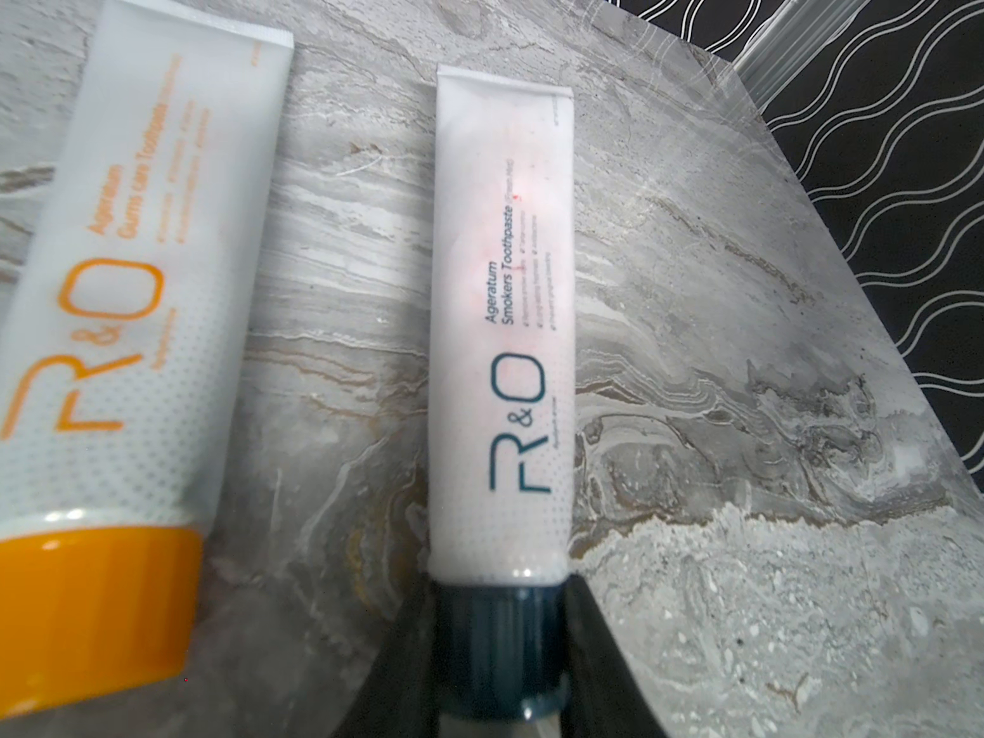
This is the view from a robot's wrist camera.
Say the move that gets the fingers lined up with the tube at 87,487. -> Translate 5.9cm to the left and 4.7cm up.
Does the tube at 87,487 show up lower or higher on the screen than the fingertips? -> The tube at 87,487 is higher in the image.
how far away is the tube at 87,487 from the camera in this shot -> Around 5.9cm.
